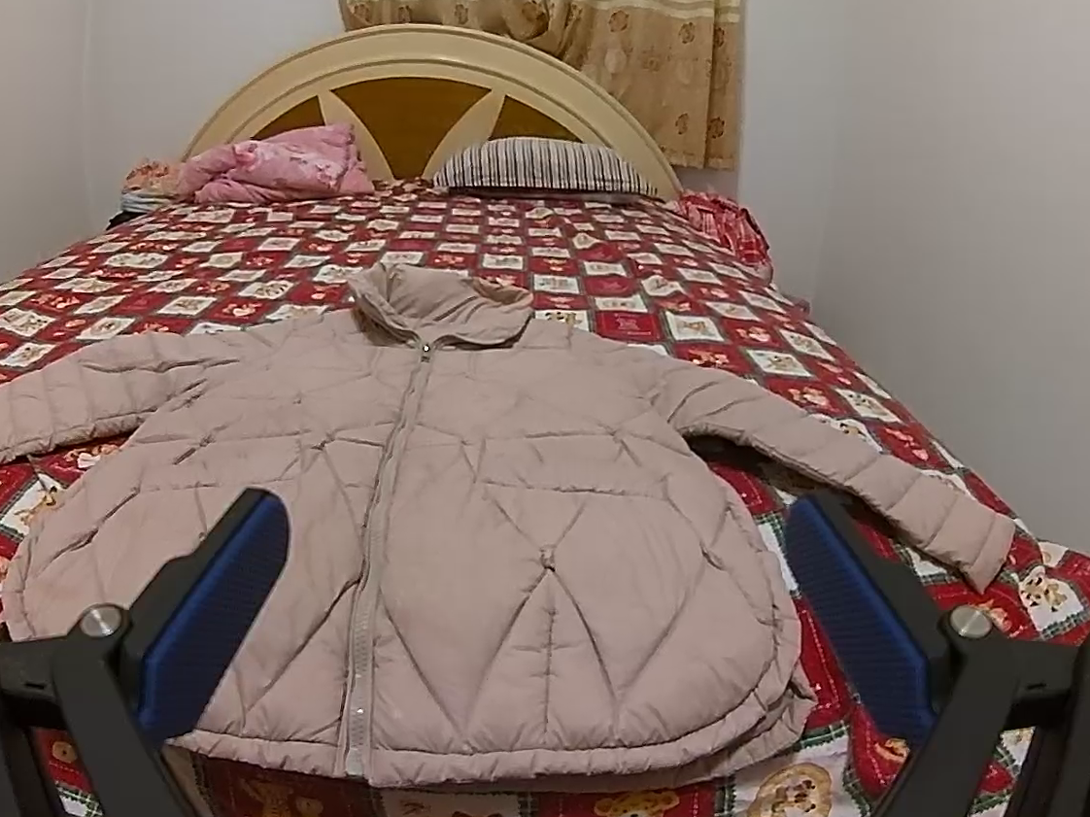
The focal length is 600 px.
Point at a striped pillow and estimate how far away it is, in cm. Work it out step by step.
Location: (529, 163)
Opposite edges: (446, 162), (634, 168)
Apparent span = sqrt((634 - 446)^2 + (168 - 162)^2) = 188 px
True span: about 52.3 cm
Distance from the camera = focal length * true span / apparent span = 600 * 52.3 / 188 = 166.9 cm
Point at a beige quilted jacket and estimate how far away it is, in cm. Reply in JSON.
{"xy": [519, 589], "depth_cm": 30.0}
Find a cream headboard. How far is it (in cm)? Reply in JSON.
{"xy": [422, 93], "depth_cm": 186.1}
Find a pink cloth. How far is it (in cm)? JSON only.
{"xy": [303, 163], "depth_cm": 152.4}
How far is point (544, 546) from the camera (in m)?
0.329
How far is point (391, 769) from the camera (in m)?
0.213
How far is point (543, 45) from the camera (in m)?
1.847
